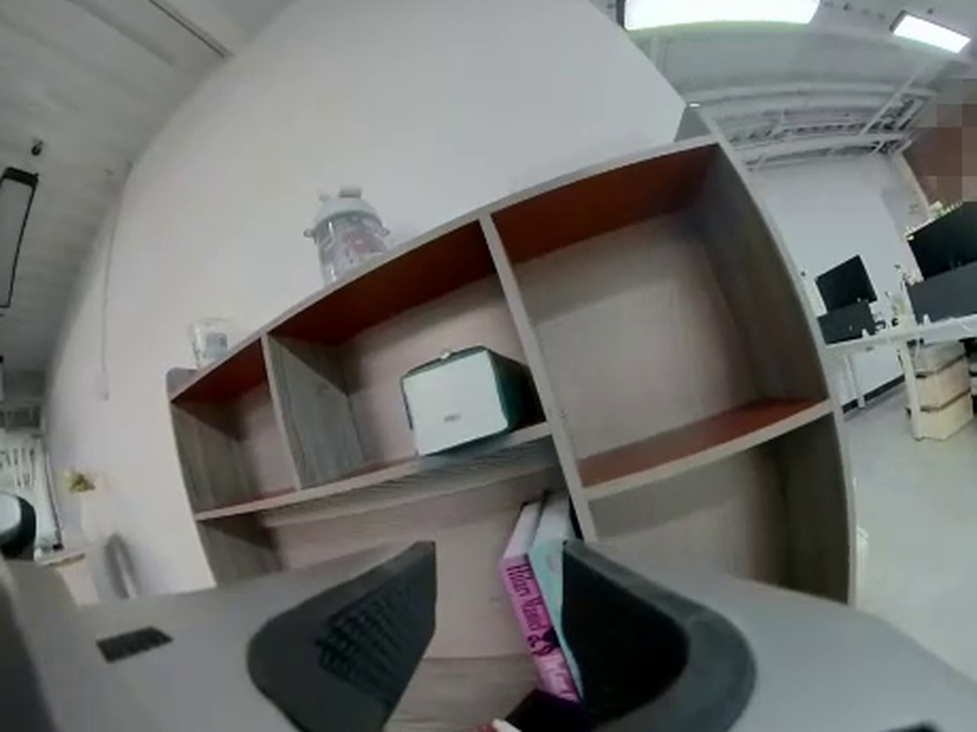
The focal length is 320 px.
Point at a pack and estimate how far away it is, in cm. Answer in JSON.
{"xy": [470, 399], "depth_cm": 25.7}
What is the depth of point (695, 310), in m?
0.352
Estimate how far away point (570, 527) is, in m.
0.266
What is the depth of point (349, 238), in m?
0.362
